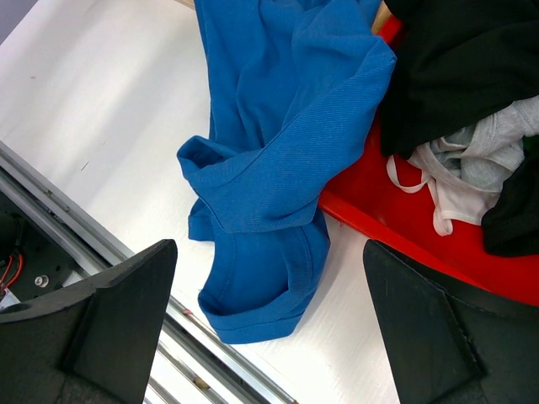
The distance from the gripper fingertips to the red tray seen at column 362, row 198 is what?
The fingertips are 7.5 in from the red tray.
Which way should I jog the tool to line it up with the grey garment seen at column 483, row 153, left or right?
Right, judging by the image.
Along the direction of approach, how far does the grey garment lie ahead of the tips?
Around 4.1 in forward.
